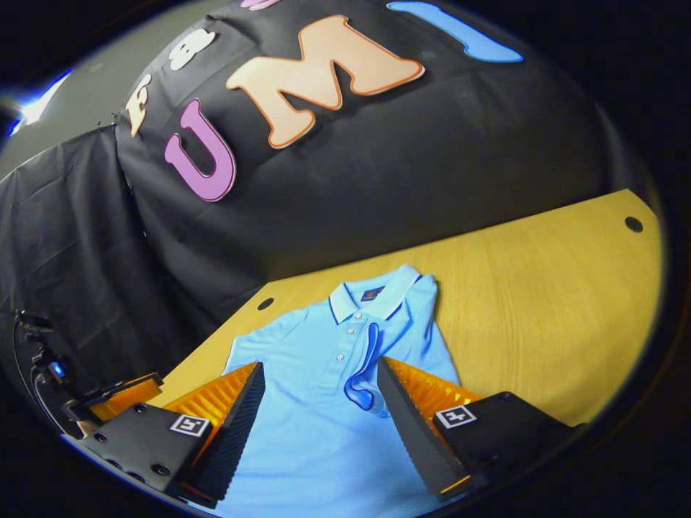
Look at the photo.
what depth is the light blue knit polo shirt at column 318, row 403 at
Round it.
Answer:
0.21m
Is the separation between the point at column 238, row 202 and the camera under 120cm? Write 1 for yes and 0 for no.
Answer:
1
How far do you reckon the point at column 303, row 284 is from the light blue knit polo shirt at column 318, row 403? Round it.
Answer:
0.38m
